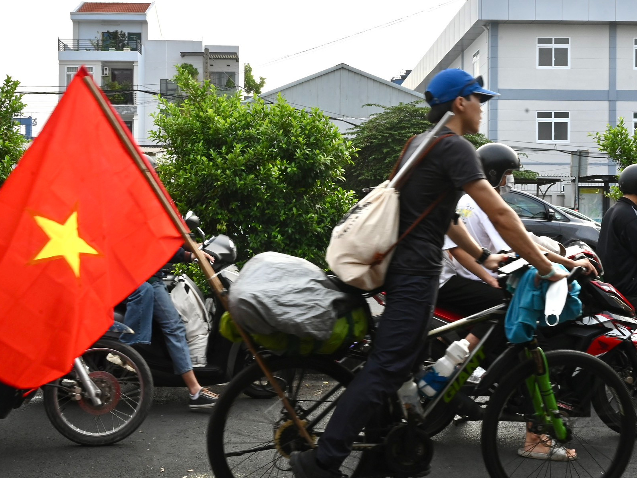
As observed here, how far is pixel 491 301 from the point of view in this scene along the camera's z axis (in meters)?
4.74

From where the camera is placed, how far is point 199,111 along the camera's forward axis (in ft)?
27.5

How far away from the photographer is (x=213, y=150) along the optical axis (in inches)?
322

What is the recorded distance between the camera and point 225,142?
8.25 metres

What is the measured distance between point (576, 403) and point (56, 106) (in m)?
2.69

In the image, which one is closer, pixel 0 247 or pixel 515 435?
pixel 0 247

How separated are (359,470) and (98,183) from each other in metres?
1.63

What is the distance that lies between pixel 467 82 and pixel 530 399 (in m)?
1.45

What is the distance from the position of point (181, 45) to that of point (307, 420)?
57.4 metres

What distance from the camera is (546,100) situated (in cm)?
3619

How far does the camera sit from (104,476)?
4415 millimetres

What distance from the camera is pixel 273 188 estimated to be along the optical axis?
814cm

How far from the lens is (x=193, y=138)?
831cm

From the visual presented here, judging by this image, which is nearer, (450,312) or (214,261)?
(450,312)

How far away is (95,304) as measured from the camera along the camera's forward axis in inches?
129

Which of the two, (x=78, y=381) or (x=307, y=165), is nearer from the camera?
(x=78, y=381)

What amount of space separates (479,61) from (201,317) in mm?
33522

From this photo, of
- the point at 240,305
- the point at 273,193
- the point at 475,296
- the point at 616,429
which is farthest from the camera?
the point at 273,193

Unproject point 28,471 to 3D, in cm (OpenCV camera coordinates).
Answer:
(-163, 130, 450)

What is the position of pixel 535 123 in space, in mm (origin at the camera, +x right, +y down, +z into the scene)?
(9500, -5072, 36165)

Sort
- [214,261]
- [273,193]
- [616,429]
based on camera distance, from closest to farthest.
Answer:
[616,429]
[214,261]
[273,193]

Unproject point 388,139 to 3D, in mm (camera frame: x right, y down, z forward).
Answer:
(2205, -3173, 25946)

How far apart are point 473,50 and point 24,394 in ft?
121
